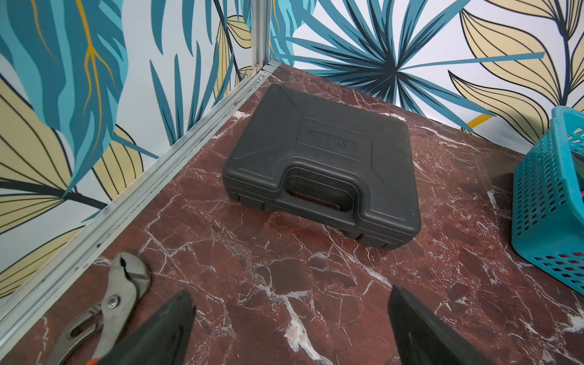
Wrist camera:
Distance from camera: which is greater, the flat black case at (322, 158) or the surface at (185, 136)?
the surface at (185, 136)
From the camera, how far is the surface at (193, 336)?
about 19.4 cm
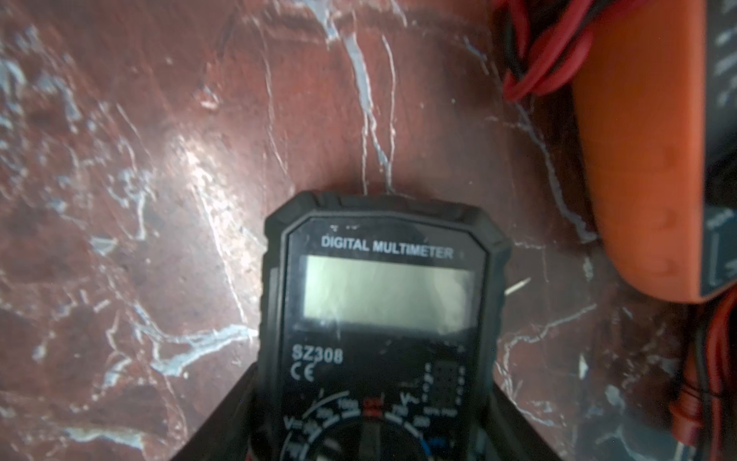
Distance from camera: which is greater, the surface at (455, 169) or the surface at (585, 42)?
the surface at (455, 169)
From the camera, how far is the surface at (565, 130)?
about 9.4 cm
